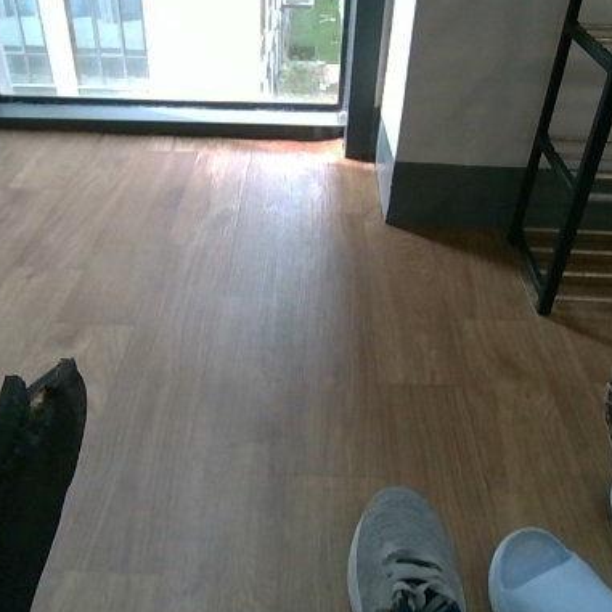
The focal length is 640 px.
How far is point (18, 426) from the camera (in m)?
0.08
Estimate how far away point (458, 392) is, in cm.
77.0
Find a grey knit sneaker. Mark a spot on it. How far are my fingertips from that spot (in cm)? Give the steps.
Where the fingertips would meet: at (338, 383), depth ≈ 10.2 cm
Grey knit sneaker: at (402, 553), depth ≈ 51.4 cm
Ahead = object depth - fingertip depth = 51.4 - 10.2 = 41.2 cm
Right of the fingertips ≈ 8.8 cm
Down from the fingertips ≈ 22.5 cm
Straight-line distance = √(ahead² + right² + down²) = √(41.2² + 8.8² + 22.5²) = 47.8 cm
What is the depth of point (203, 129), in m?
1.44
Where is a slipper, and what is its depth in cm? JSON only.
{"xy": [542, 583], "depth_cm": 55.0}
